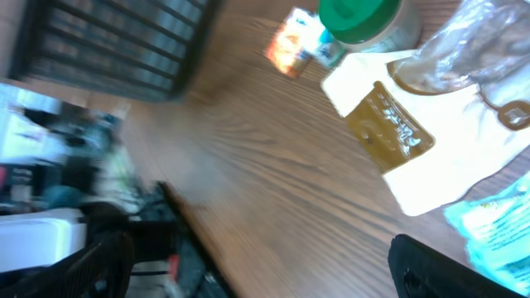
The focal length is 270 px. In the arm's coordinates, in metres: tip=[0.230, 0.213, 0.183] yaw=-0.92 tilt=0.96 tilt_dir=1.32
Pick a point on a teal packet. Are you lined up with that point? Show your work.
Teal packet: pixel (490, 219)
Spot straight below the gripper: (409, 232)
Error right in the image: about 0.058 m
Error up in the image: about 0.010 m
Image right, in the arm's axes = (cos(yaw), sin(yaw)) = (cos(-0.92), sin(-0.92)) = (0.606, -0.796)
Image up, in the arm's axes = (-sin(yaw), cos(yaw)) = (0.796, 0.606)
Move = error right * image right + error up * image up = 0.058 * (0.606, -0.796) + 0.010 * (0.796, 0.606) = (0.043, -0.040) m
Target = tip + move = (0.230, 0.213) + (0.043, -0.040) = (0.273, 0.173) m
Length of the move = sqrt(0.043^2 + (-0.040)^2) = 0.059 m
Lined up (within 0.02 m)? 0.059 >= 0.02, so no
